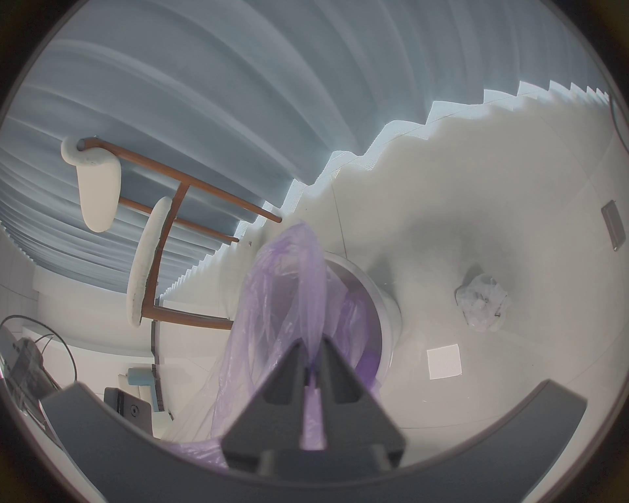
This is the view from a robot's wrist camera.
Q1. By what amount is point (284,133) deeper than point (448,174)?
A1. Depth difference is 0.101 m.

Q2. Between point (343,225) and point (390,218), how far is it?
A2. Best guess: 0.141 m.

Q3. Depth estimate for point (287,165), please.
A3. That's 0.514 m.

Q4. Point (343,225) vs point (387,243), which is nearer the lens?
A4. It's point (387,243).

